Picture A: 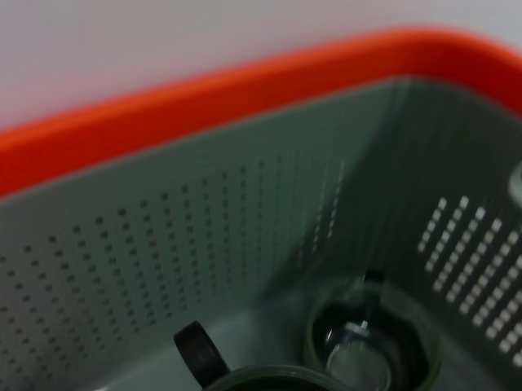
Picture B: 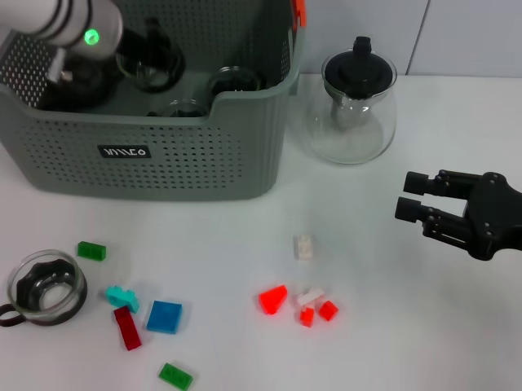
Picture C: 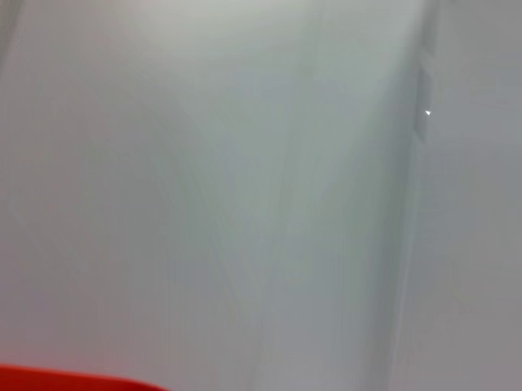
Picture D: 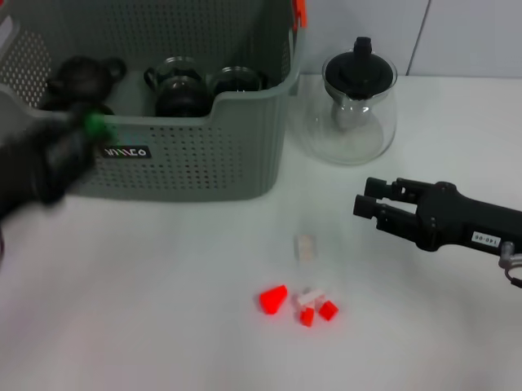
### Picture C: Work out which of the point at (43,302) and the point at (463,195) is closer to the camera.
The nearer one is the point at (43,302).

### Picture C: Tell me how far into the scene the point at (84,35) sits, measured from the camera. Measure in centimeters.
Roughly 48.0 cm from the viewpoint.

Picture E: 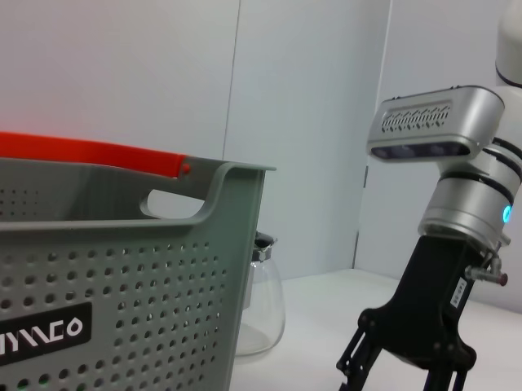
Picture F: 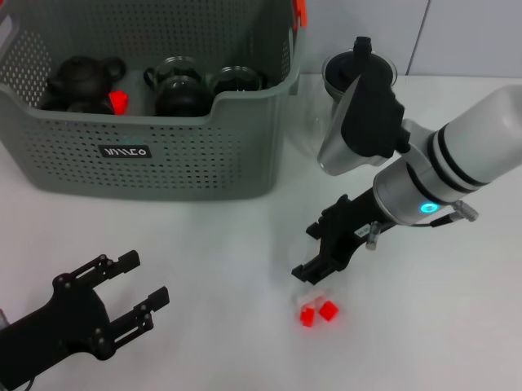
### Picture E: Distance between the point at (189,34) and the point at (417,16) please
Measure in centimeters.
50.5 cm

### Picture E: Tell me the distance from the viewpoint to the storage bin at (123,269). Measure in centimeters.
The depth is 27.7 cm.

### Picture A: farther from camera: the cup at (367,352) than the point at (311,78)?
yes

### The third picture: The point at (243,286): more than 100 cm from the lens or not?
no

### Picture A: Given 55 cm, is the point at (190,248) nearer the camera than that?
yes

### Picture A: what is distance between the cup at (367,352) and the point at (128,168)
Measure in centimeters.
Roughly 21.3 cm in a straight line.

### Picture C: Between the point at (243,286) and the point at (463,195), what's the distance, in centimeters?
approx 53.8 cm

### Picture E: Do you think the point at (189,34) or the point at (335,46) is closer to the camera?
The point at (189,34), I think.

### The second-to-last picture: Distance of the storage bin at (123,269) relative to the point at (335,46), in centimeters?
I'd say 66.4 cm.

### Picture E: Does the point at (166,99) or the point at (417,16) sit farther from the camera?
The point at (417,16) sits farther back.

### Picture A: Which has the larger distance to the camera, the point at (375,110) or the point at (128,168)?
The point at (375,110).

